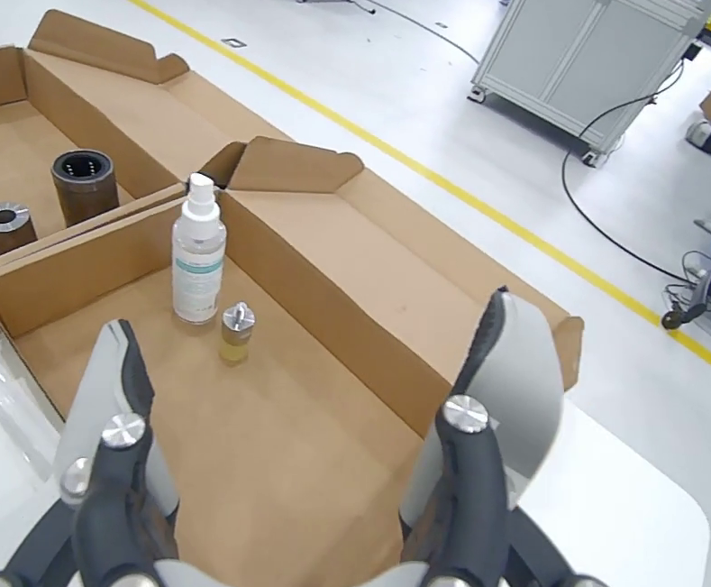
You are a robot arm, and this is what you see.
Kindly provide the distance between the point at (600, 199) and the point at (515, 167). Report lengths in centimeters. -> Approx. 48.9 centimeters.
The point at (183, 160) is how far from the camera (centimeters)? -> Approx. 42.9 centimeters.
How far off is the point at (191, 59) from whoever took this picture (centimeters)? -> Approx. 207.7 centimeters.
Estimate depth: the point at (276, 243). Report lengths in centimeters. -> Approx. 38.3 centimeters.
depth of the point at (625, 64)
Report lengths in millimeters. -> Approx. 2349 millimeters.
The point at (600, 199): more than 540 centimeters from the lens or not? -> Nope.
